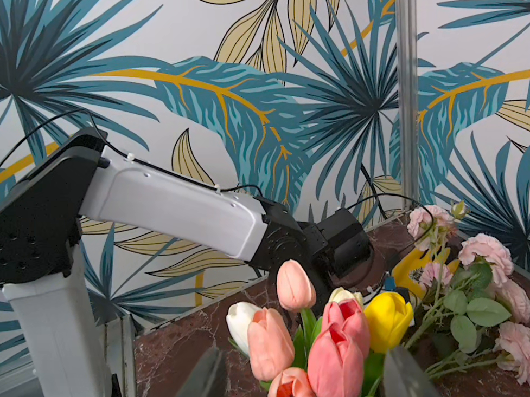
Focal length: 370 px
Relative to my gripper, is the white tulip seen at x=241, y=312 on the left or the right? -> That's left.
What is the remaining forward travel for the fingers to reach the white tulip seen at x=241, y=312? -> 15.7 cm ahead.
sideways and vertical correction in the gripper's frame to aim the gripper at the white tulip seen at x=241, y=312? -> The gripper should go 5.3 cm left and 15.7 cm down.
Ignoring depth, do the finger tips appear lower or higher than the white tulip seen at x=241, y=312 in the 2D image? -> The finger tips are lower in the 2D image.
